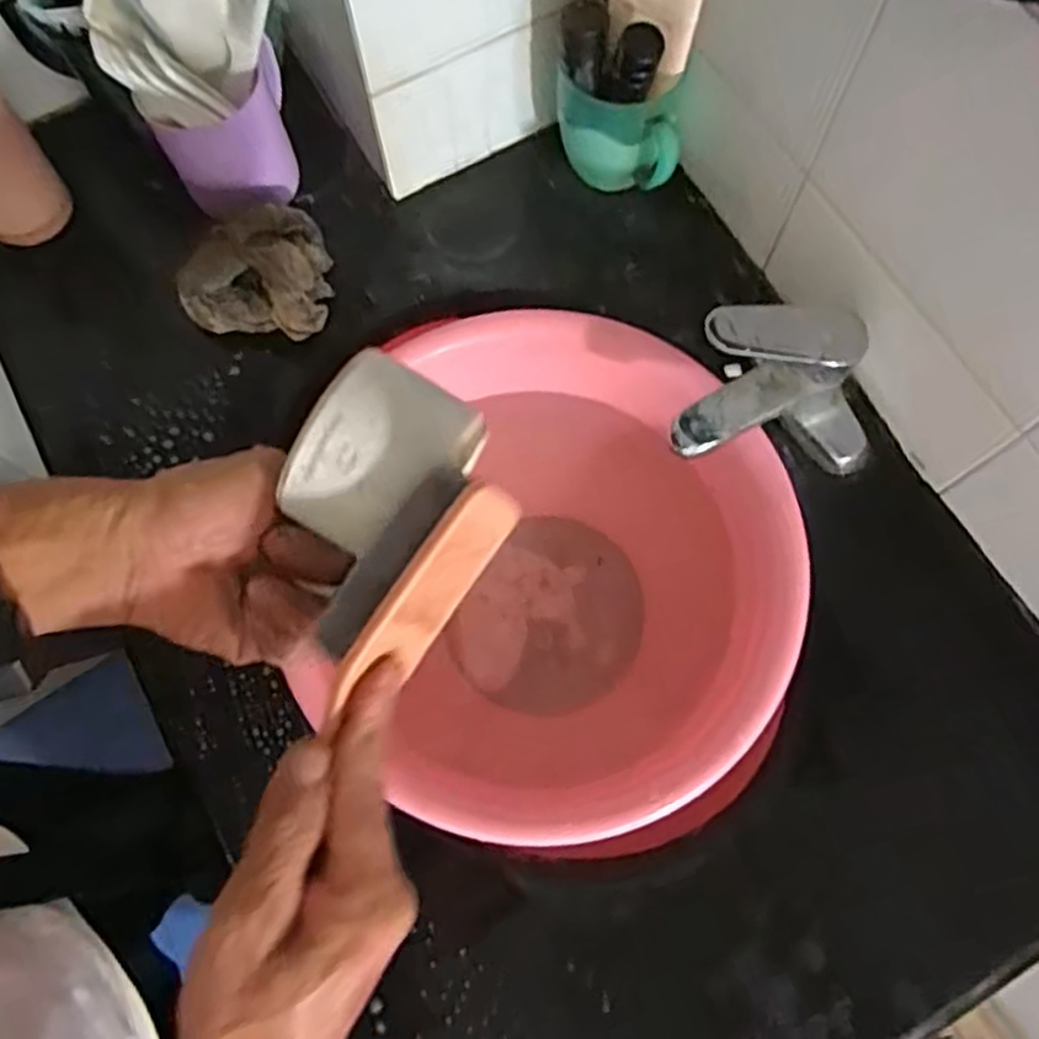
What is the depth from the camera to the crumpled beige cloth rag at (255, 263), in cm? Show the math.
Edges: (177, 272), (330, 271)
True size parallel to the image plane: about 10.7 cm
Size in pixels = sqrt((330 - 177)^2 + (272 - 271)^2) = 153 px
Focal length: about 820 px
Depth = focal length * true size / size in pixels = 820 * 10.7 / 153 = 57.3 cm
